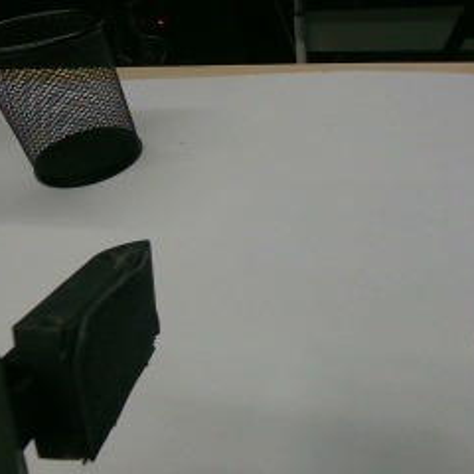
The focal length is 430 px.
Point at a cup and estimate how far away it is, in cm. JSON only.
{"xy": [56, 93], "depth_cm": 27.0}
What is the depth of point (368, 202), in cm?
26.7
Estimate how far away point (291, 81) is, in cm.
42.1
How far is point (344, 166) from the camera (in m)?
0.300
